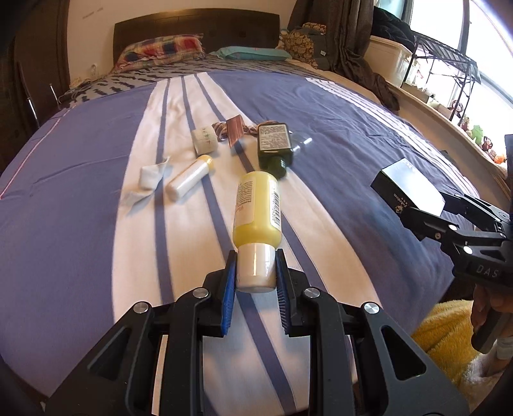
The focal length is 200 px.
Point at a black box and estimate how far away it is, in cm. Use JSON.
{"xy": [407, 187], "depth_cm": 13.5}
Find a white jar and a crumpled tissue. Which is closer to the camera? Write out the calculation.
White jar: pixel (205, 139), depth ≈ 21.9 cm
Crumpled tissue: pixel (151, 176), depth ≈ 18.5 cm
Comparison: 18.5 < 21.9
Answer: crumpled tissue
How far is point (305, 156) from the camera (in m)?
0.253
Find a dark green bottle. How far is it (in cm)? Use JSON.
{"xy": [274, 146], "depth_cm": 21.5}
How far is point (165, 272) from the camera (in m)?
0.131
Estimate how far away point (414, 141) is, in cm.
43.9
